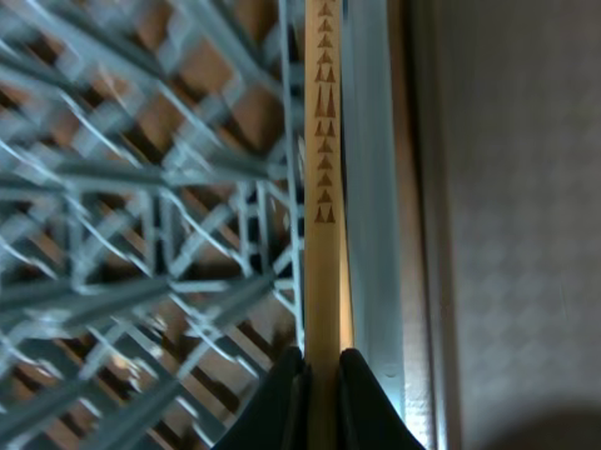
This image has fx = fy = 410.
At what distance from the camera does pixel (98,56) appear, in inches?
It's 8.5 in away.

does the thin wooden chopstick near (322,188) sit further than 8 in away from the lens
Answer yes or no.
no

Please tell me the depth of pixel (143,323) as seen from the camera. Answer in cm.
It's roughly 22.0 cm from the lens.

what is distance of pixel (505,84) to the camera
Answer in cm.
The depth is 19.4 cm.

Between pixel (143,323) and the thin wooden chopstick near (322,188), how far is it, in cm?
They're about 16.6 cm apart.

